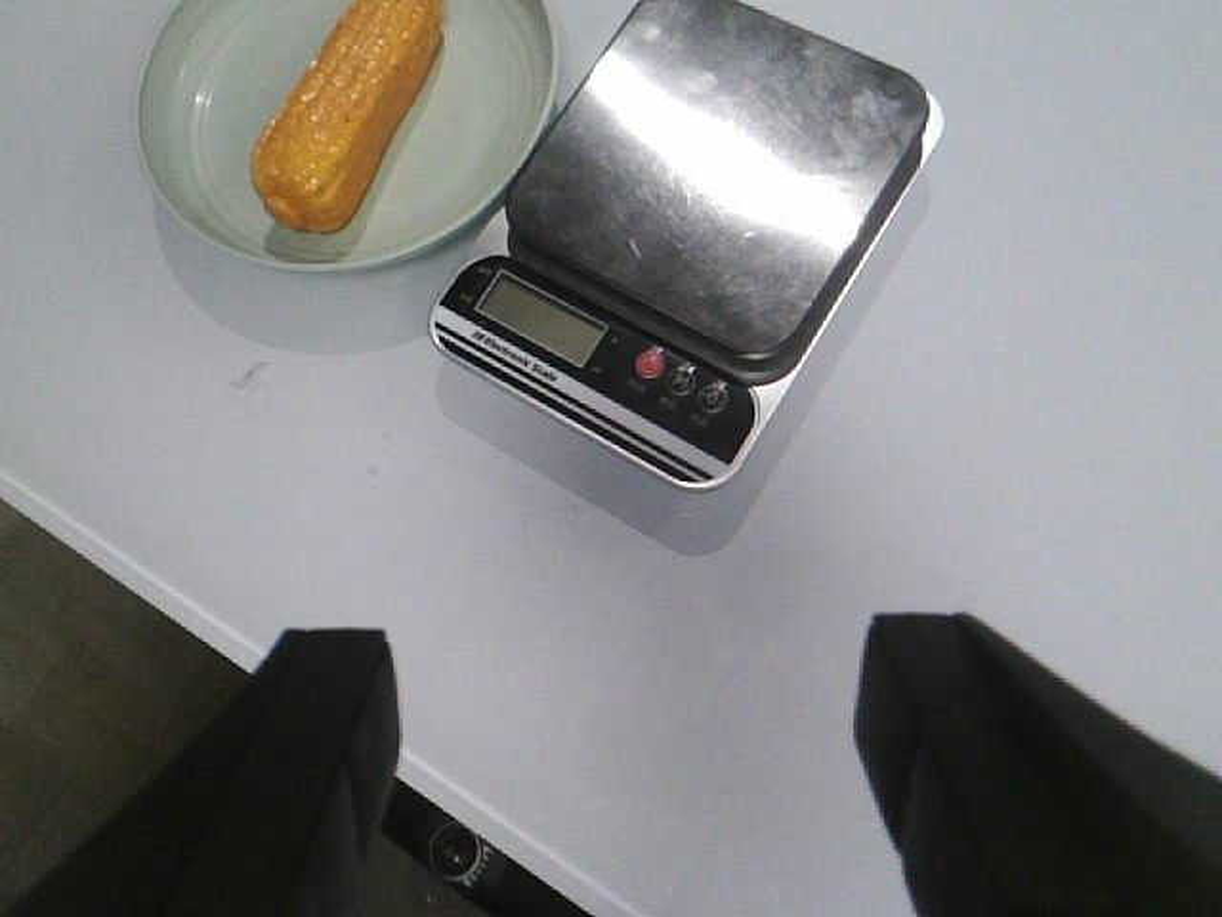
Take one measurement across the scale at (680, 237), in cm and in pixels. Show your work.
True span ≈ 14.0 cm
Opposite edges: (544, 137), (834, 307)
Span in pixels = √((834 - 544)² + (307 - 137)²) = 336 px
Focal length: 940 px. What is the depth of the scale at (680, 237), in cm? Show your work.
Depth = focal length × true span / span in pixels = 940 × 14.0 / 336 = 39.2 cm
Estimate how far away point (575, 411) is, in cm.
37.4
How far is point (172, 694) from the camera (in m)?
1.09
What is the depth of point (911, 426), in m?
0.38
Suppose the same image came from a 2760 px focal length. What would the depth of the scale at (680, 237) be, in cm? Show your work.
Depth = focal length × true span / span in pixels = 2760 × 14.0 / 336 = 115.0 cm
